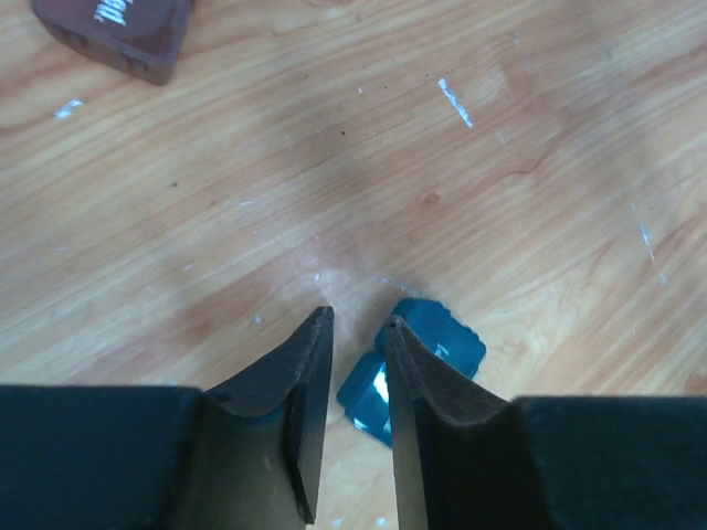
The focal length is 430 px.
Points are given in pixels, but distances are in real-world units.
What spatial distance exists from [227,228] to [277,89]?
5.9cm

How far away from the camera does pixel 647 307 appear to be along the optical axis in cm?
25.3

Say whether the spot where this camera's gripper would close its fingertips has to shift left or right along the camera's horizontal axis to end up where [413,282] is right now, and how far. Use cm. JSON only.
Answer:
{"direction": "right", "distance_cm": 2.5}

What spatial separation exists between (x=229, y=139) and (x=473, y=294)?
0.422 feet

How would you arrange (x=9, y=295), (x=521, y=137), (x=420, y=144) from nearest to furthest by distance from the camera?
(x=9, y=295) → (x=420, y=144) → (x=521, y=137)

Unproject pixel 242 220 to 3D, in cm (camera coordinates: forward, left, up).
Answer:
(16.8, 4.6, 1.9)

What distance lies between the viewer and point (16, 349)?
0.143m

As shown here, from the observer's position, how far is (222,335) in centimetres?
16.6

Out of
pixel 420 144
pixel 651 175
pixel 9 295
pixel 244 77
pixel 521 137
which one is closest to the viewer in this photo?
pixel 9 295

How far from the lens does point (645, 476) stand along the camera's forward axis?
0.031 meters

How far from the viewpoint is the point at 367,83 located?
7.29 inches

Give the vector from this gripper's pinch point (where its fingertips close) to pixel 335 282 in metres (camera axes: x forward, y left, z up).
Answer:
(0.033, 0.010, 0.013)

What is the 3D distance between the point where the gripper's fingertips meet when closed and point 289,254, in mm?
45

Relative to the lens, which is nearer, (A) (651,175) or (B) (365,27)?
(B) (365,27)

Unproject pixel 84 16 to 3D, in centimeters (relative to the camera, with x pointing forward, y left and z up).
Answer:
(12.7, 8.2, 7.6)

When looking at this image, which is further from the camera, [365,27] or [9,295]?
[365,27]

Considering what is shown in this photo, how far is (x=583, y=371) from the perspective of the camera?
0.235 m

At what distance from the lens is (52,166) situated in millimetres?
145

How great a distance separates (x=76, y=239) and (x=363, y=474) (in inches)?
5.82

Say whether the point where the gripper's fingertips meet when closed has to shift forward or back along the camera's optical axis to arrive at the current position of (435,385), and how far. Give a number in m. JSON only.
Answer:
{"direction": "back", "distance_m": 0.064}

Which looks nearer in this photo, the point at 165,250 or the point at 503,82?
the point at 165,250

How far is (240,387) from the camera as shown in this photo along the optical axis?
82 millimetres

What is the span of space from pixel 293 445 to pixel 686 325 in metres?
0.286

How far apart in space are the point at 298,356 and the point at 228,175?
0.093 m

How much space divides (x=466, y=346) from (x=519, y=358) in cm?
5.6

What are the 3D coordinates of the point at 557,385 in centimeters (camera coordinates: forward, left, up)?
(22.9, -10.5, -6.2)

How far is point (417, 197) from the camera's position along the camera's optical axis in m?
0.195
